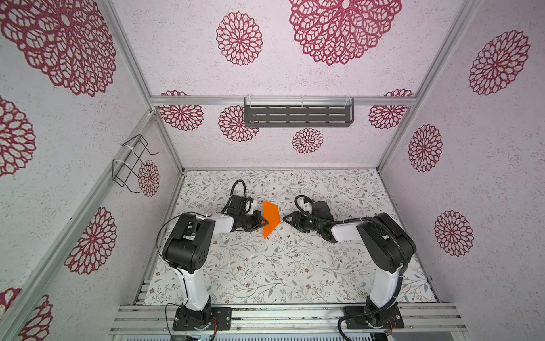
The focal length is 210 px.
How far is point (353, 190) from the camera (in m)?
1.142
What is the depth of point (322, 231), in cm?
78.5
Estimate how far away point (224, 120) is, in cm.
104.2
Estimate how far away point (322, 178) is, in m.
1.201
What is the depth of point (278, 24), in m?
0.746
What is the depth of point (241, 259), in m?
0.899
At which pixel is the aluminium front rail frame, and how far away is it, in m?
(130, 318), 0.765 m
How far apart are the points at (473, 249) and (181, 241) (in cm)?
93.5
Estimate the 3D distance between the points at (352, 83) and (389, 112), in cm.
25.9
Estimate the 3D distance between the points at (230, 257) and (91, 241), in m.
0.476
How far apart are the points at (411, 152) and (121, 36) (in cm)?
129.5
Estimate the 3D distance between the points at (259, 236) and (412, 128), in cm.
89.7
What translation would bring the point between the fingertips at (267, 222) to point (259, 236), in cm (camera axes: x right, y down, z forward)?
-3.8, 6.2, 0.1
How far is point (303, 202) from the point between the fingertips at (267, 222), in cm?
19.2
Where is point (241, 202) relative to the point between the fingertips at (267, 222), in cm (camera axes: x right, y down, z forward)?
-9.8, -10.2, -14.3
